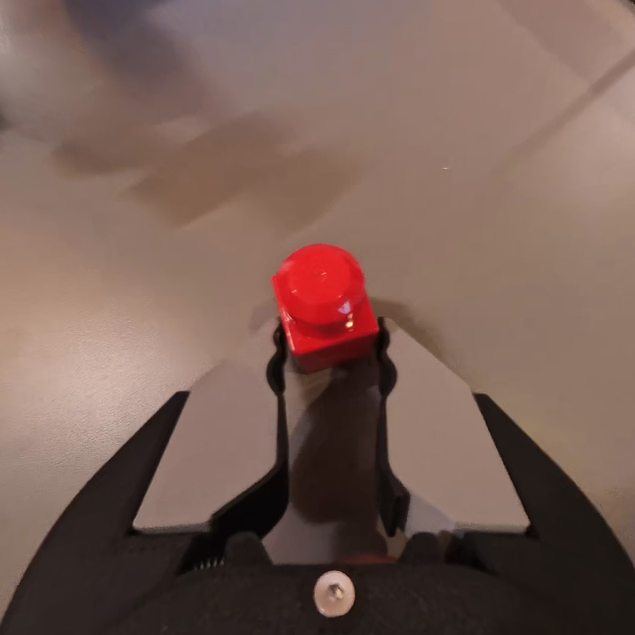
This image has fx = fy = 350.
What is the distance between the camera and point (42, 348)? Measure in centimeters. 16.8 centimeters, roughly.
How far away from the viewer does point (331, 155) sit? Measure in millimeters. I'd estimate 192 millimeters.
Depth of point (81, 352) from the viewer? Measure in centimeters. I'd say 16.6 centimeters.
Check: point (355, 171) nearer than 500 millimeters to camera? yes
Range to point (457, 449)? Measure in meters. It's about 0.073 meters away.
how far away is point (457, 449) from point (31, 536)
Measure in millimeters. Just about 174 millimeters.
